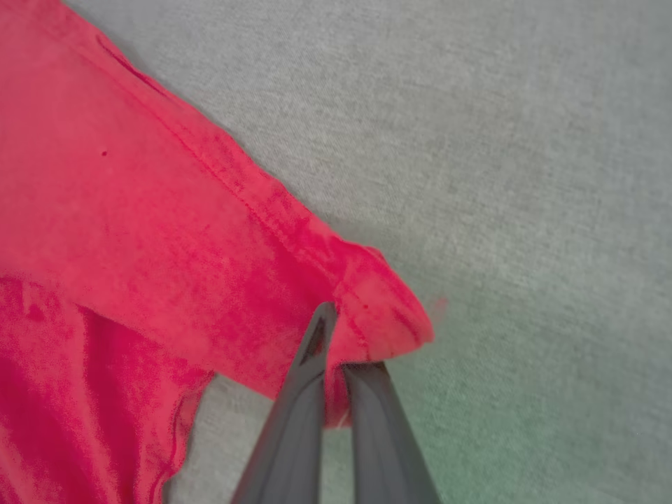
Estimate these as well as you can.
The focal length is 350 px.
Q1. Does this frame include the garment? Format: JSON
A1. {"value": true}

